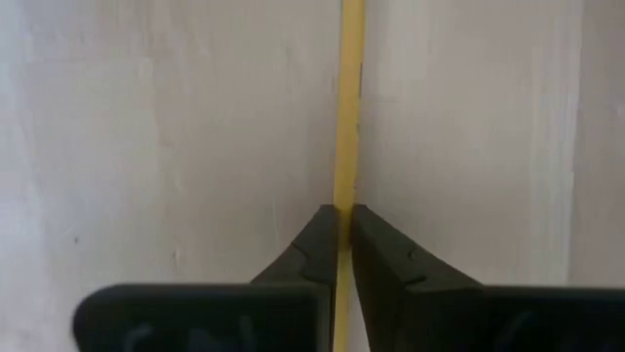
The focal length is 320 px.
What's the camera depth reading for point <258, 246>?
about 0.100m

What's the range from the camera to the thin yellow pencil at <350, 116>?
about 0.092m

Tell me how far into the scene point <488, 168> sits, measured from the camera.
about 0.091m

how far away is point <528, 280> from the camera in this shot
about 0.094m

